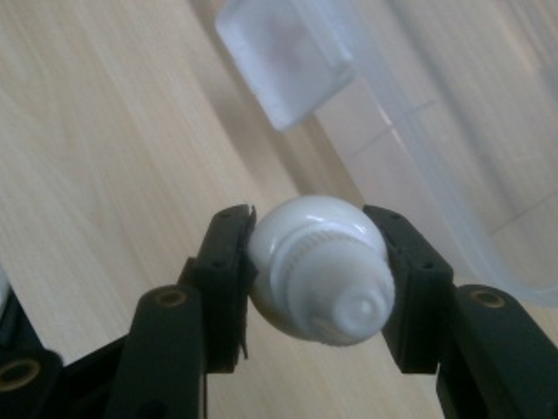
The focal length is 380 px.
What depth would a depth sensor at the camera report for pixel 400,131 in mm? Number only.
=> 160
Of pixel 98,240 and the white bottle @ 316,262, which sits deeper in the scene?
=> pixel 98,240
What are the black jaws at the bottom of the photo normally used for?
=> Gripping and holding objects
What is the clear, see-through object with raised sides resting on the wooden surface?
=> A plastic container
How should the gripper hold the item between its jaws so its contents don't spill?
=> Grip it gently but firmly around the body and keep it upright.
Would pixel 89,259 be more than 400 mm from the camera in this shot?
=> no
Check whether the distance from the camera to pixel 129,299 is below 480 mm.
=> yes
